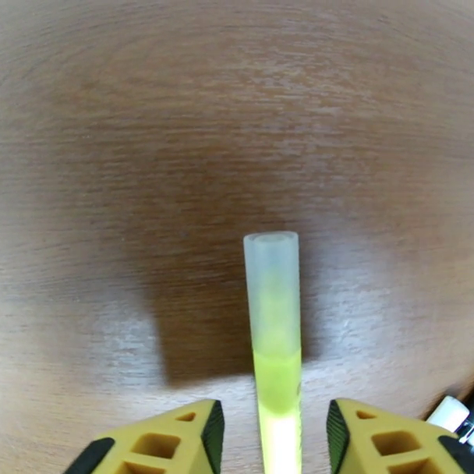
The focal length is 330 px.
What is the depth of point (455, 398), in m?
0.134
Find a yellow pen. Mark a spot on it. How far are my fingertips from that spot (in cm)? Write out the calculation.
Where the fingertips would meet: at (287, 408), depth: about 9.0 cm
Yellow pen: at (271, 252), depth: about 8.3 cm
Ahead = object depth - fingertip depth = 8.3 - 9.0 = -0.7 cm
Right of the fingertips: about -0.4 cm
Down from the fingertips: about -4.7 cm
Straight-line distance = sqrt(ahead^2 + right^2 + down^2) = sqrt((-0.7)^2 + (-0.4)^2 + (-4.7)^2) = 4.8 cm
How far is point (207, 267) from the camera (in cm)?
9.4
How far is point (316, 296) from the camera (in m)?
0.103
